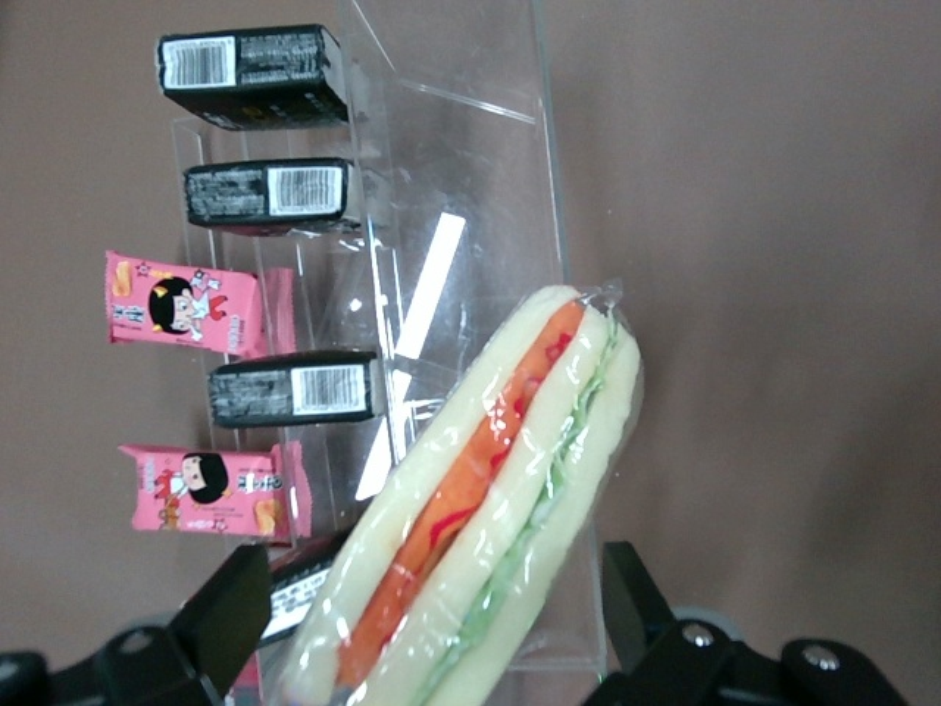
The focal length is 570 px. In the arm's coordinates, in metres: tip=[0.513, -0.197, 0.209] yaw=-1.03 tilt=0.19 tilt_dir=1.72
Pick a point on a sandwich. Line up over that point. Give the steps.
Sandwich: at (500, 486)
Going straight down, the gripper lands at: (441, 548)
Offset right in the picture ≈ 0.016 m
Offset up in the picture ≈ 0.016 m
Picture right, in the arm's axes = (cos(yaw), sin(yaw)) = (cos(-1.03), sin(-1.03)) = (0.515, -0.857)
Picture up, in the arm's axes = (-sin(yaw), cos(yaw)) = (0.857, 0.515)
Move = offset right × picture right + offset up × picture up = 0.016 × (0.515, -0.857) + 0.016 × (0.857, 0.515) = (0.022, -0.005) m
Target = tip + move = (0.513, -0.197) + (0.022, -0.005) = (0.535, -0.202) m
Distance to move = √(0.022² + (-0.005)²) = 0.023 m
Already lined up (within 0.02 m)? 0.023 ≥ 0.02, so no
